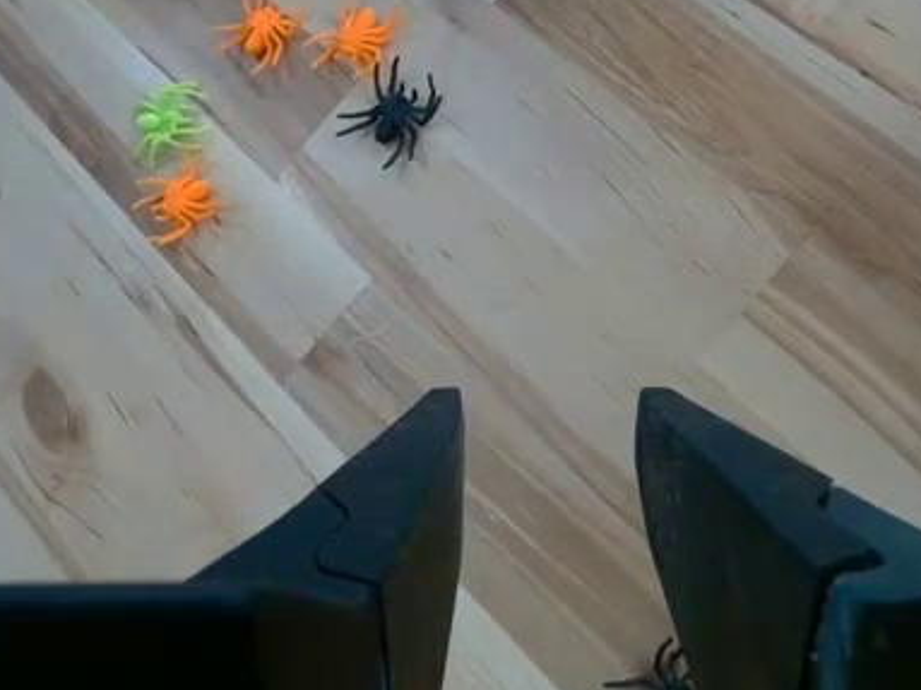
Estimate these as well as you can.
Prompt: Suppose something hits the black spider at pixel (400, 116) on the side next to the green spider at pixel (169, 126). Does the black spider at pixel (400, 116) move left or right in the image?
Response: right

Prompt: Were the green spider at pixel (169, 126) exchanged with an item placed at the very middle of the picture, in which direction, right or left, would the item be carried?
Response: left

